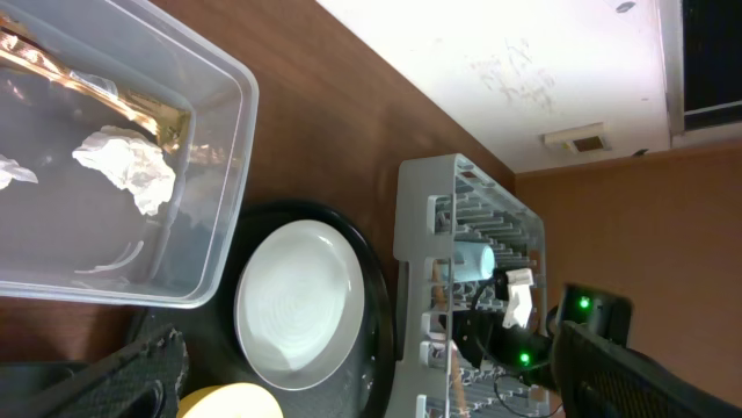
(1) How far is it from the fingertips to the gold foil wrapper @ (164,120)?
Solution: 30 cm
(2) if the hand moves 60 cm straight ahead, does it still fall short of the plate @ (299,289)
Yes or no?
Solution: no
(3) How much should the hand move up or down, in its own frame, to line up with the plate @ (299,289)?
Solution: down by 21 cm
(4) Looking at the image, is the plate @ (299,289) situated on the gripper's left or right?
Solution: left
